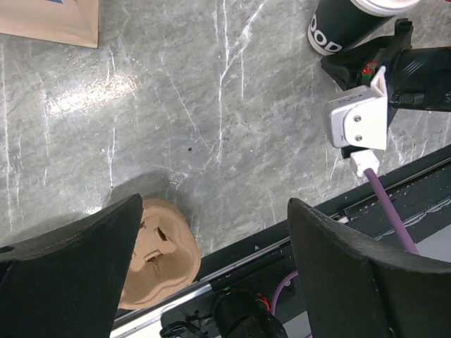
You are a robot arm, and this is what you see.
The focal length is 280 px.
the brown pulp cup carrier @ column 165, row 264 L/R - left
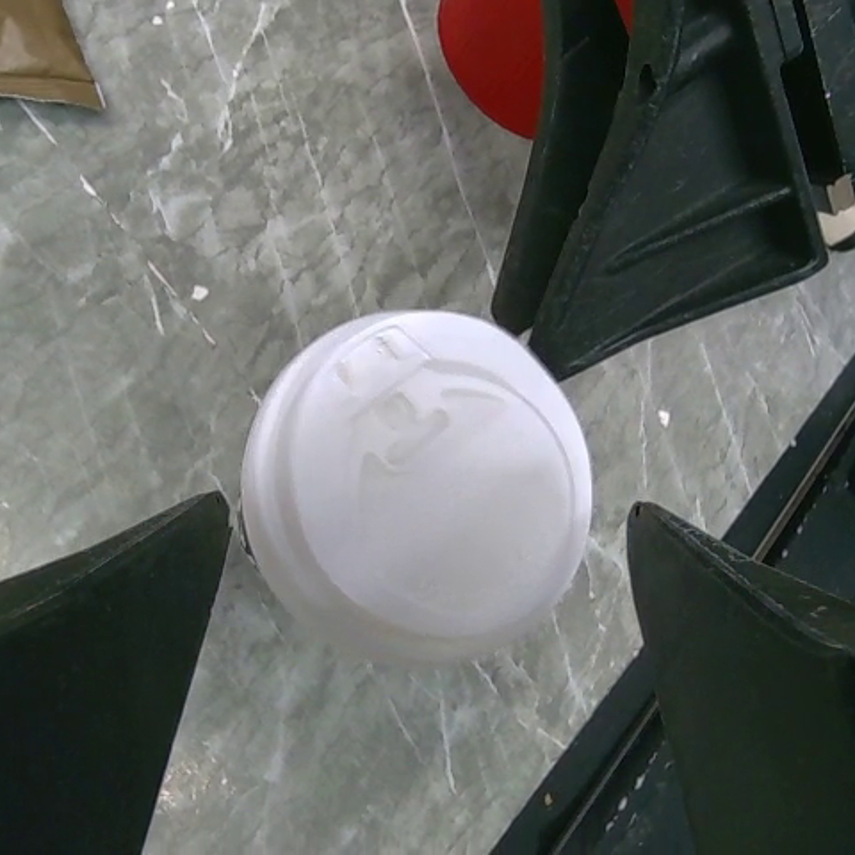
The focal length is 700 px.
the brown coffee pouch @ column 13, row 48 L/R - left
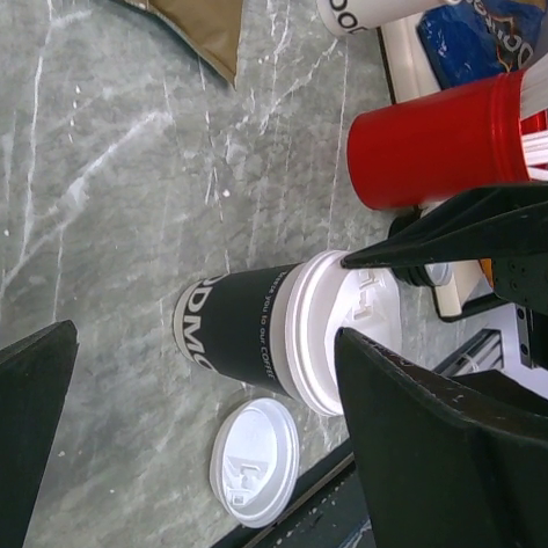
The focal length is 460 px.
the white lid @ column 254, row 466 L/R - right
